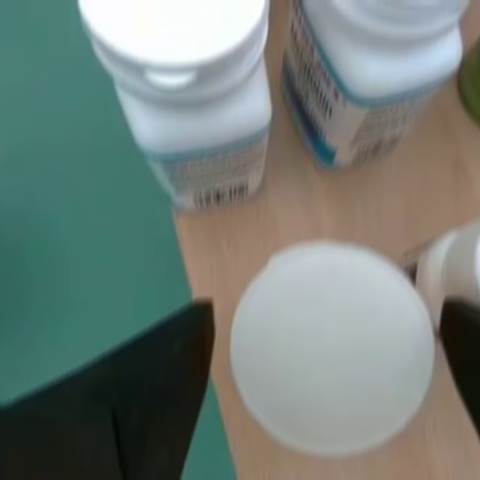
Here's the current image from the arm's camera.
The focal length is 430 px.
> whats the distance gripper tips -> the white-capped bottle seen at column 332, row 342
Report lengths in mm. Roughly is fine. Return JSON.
{"answer_mm": 18}
